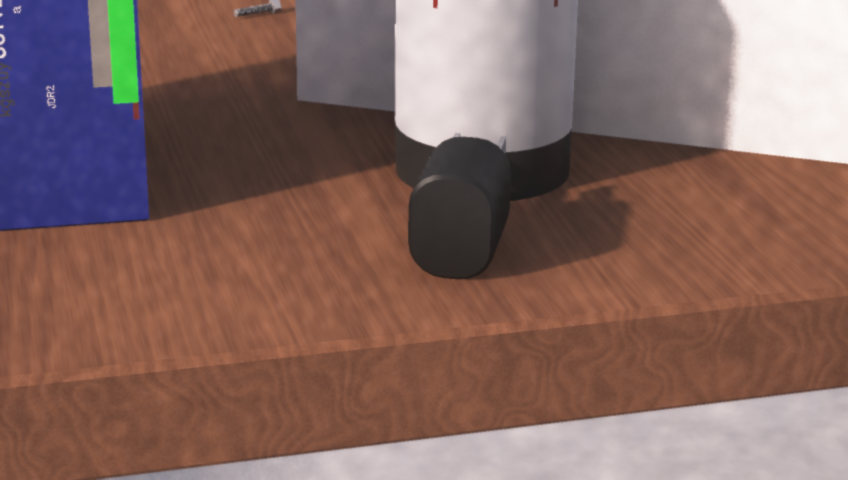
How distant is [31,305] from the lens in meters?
0.445

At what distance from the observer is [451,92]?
49.8 cm

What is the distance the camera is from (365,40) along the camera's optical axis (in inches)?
22.49

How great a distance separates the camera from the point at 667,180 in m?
0.526

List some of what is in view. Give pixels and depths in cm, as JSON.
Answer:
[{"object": "charger", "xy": [460, 207], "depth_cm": 45.2}]

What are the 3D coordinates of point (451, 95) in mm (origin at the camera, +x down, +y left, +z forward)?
(-40, -8, 498)

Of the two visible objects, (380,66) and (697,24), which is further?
(380,66)

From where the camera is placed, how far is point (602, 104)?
55.6 cm

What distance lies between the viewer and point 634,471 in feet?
5.863

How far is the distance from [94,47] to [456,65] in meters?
0.098

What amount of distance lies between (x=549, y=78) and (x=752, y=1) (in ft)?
0.238

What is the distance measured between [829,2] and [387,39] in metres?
0.137

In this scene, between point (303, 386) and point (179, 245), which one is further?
point (179, 245)

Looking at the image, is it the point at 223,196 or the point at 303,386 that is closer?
the point at 303,386

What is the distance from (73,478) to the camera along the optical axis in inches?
16.68

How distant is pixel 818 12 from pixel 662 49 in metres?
0.048

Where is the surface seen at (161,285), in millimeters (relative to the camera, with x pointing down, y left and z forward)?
(12, 66, 456)

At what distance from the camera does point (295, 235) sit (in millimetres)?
486
